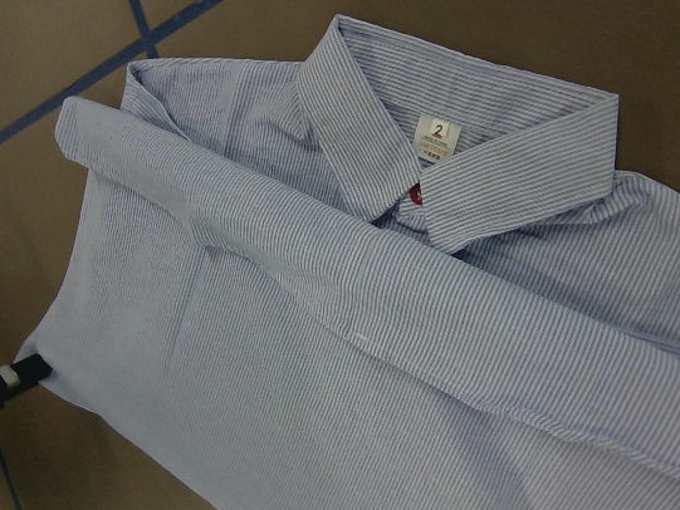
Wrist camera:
<question>How wide is the small white tag, so I know how far to open the claw? I need it in millimetres. Roughly is fine. Use a full sentence.</question>
<answer>The small white tag measures 23 millimeters across.</answer>
<question>Estimate the true distance between the small white tag at <434, 138> and the shirt at <504, 364>. I need it in millimetres. Roughly is fine. Use a full sentence.</question>
<answer>The Euclidean distance from the small white tag at <434, 138> to the shirt at <504, 364> measures 124 millimeters.</answer>
